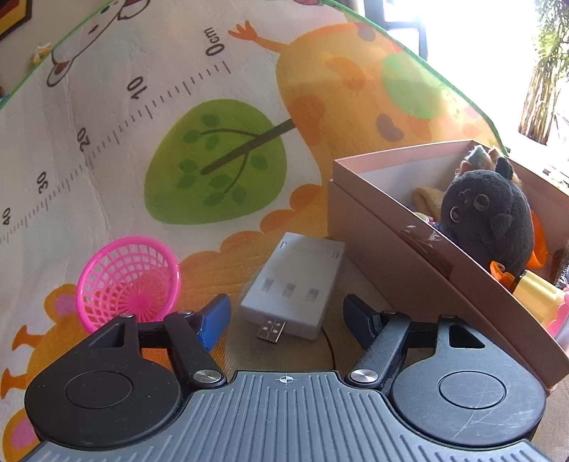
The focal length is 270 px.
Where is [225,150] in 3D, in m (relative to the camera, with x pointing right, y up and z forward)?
(-0.062, 0.090, 0.270)

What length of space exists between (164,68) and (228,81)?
85mm

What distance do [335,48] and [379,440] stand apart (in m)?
0.360

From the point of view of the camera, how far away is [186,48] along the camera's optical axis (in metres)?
0.246

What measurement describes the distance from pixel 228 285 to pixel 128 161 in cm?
19.6

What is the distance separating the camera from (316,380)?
6.1 cm

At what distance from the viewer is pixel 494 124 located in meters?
0.311

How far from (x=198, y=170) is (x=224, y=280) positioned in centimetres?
13.6

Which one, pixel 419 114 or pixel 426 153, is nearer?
pixel 426 153

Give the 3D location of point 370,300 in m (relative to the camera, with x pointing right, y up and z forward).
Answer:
(0.058, -0.044, 0.168)

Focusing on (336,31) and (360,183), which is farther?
(336,31)

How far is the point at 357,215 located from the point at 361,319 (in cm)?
8.3

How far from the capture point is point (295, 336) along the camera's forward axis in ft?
0.498

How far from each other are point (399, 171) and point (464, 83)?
2546 millimetres

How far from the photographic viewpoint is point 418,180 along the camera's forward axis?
0.738 ft

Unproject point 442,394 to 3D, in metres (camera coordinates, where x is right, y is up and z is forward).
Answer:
(0.040, -0.040, 0.049)

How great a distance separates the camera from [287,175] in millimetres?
276

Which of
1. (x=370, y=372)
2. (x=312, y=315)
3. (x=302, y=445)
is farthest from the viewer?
(x=312, y=315)

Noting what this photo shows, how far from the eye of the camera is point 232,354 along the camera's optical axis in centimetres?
14.4

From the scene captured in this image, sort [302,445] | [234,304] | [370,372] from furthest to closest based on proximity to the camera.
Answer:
[234,304] → [370,372] → [302,445]

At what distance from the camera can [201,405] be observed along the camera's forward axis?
0.165 feet

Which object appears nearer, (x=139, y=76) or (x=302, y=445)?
(x=302, y=445)

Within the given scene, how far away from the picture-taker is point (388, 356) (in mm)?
70
